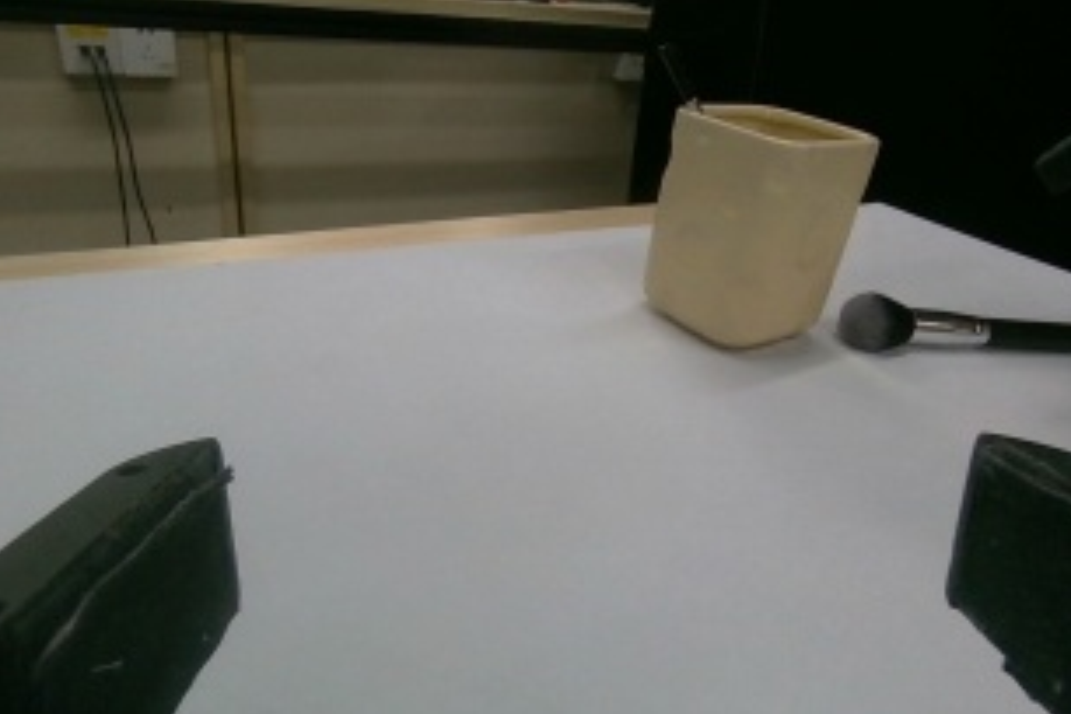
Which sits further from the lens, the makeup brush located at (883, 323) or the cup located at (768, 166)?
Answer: The makeup brush
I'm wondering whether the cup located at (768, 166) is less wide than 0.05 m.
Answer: No
